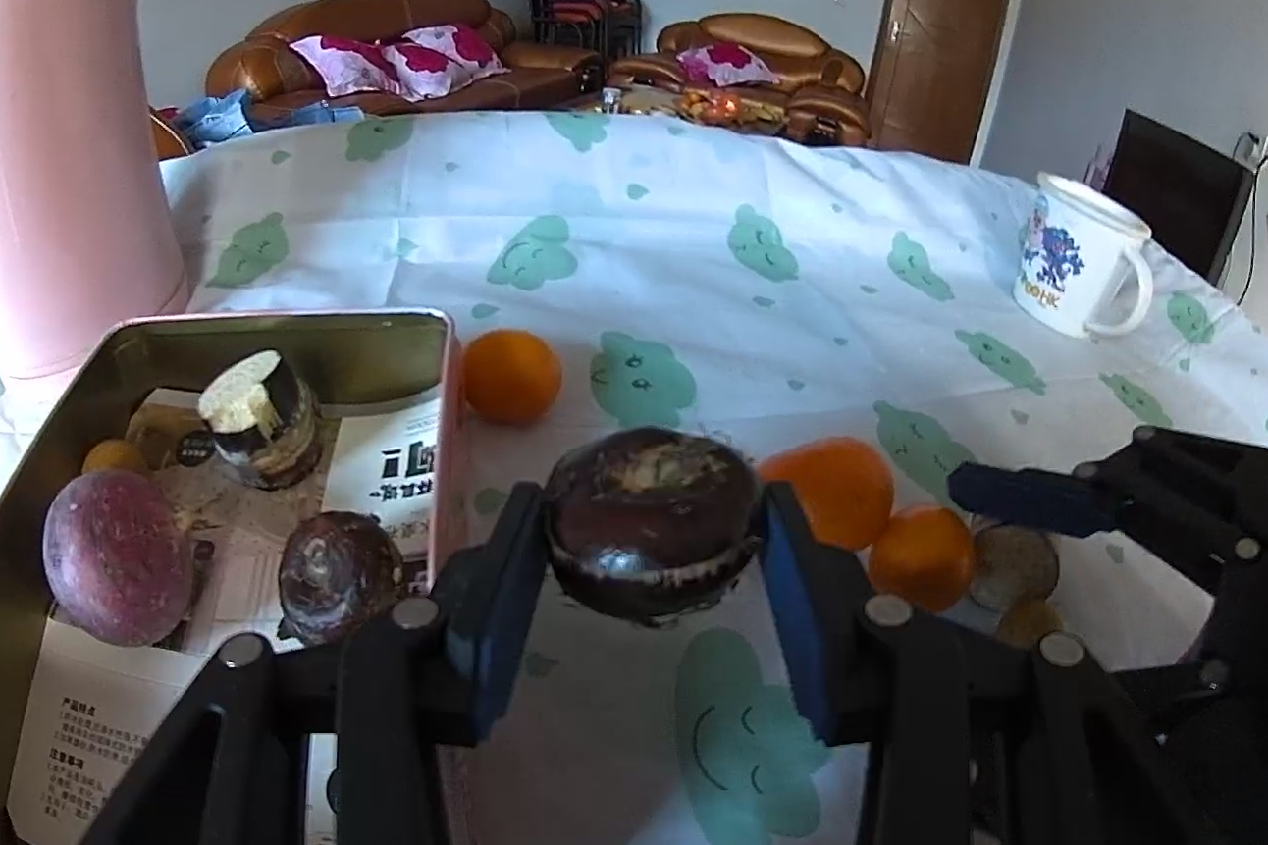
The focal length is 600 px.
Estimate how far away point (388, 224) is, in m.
0.33
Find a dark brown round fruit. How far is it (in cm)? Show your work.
Location: (653, 518)
Opposite edges: (545, 527), (759, 527)
Size in the image = 759 - 545 = 214 px
True size ≈ 3.9 cm
Depth = focal length × true size / size in the image = 600 × 3.9 / 214 = 10.9 cm
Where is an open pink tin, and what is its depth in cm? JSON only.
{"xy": [276, 322], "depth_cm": 18.7}
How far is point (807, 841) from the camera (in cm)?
10.8
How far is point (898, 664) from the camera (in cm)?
6.5
